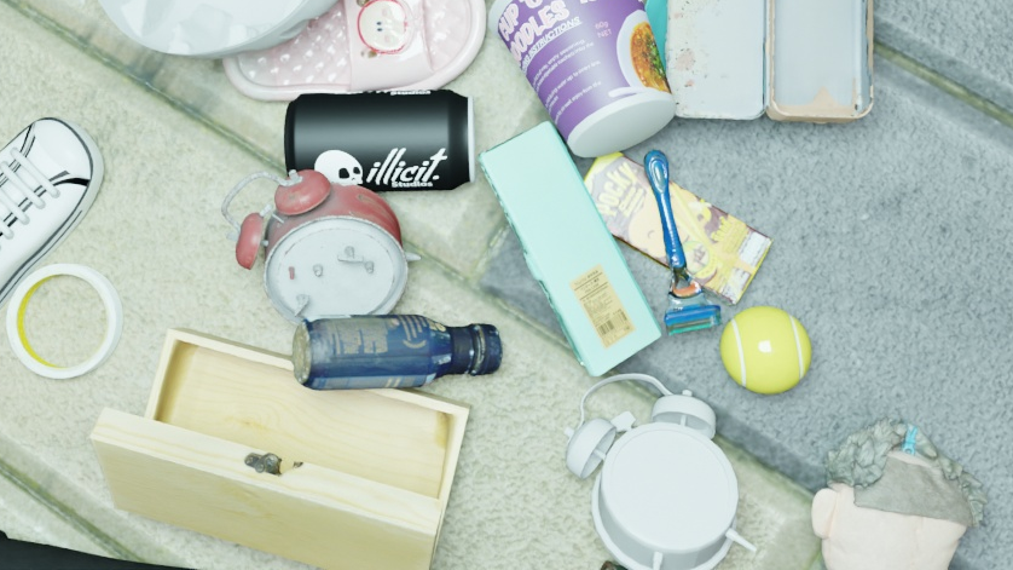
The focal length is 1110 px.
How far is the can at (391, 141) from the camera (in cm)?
87.9
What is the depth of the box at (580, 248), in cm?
83.6
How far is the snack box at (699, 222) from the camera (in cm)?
87.5
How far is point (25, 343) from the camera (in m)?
0.911
